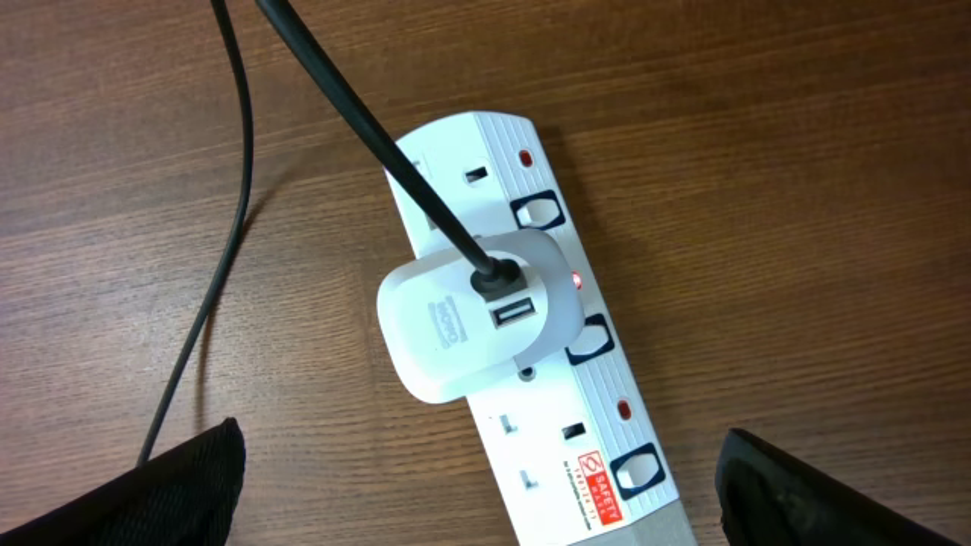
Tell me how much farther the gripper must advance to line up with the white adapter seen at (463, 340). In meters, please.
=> 0.066 m
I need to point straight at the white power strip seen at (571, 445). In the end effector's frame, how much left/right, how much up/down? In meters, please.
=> 0.034 m to the right, then 0.067 m down
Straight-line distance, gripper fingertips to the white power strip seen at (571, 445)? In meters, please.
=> 0.105 m
